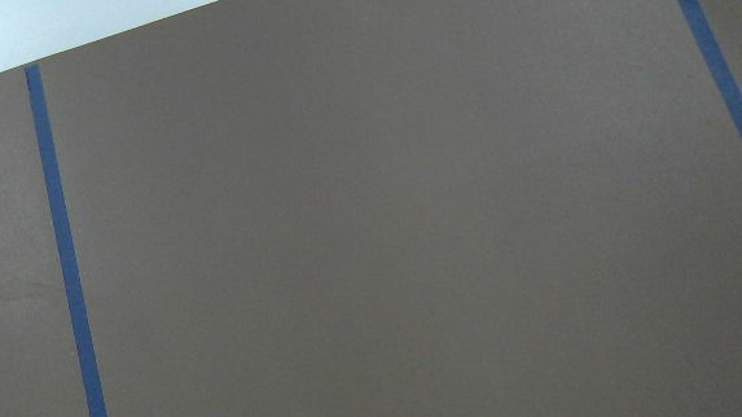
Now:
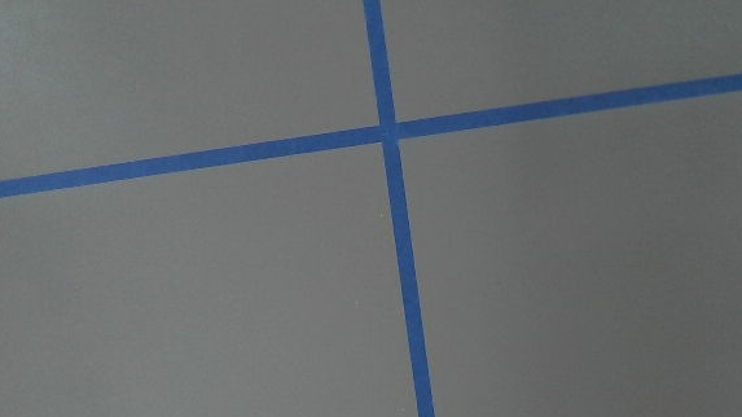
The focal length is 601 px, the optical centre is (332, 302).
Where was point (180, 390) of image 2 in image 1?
out of view
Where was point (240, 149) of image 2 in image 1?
out of view
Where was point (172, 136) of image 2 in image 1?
out of view
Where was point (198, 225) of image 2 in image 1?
out of view
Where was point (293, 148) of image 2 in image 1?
out of view
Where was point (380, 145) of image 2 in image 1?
out of view
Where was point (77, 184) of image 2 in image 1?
out of view
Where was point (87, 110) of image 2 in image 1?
out of view
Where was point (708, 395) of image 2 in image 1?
out of view
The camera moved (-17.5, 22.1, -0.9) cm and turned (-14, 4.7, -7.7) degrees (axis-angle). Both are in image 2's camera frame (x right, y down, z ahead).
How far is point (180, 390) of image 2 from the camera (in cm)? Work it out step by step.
Match in image 1: out of view, so can't triangulate
Depth by eye ≈ 37.6 cm
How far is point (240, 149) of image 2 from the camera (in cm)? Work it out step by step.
Match in image 1: out of view, so can't triangulate
Depth by eye ≈ 36.4 cm
